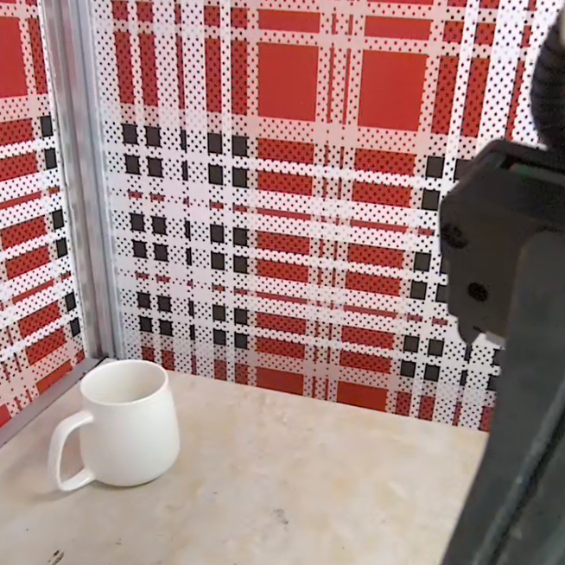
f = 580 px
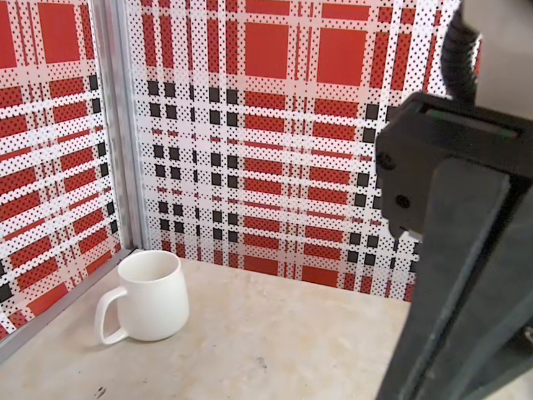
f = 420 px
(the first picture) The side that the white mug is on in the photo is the left.
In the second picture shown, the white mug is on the left.
